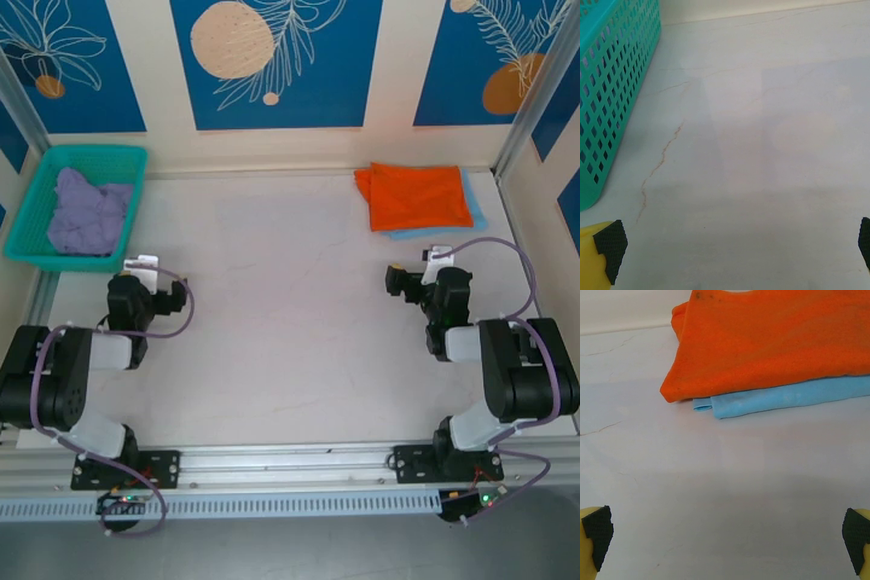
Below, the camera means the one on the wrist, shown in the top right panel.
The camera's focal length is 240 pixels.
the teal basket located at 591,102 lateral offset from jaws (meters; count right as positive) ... -0.099
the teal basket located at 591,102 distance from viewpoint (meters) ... 0.157
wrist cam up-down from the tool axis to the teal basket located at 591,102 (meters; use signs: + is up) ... 0.029
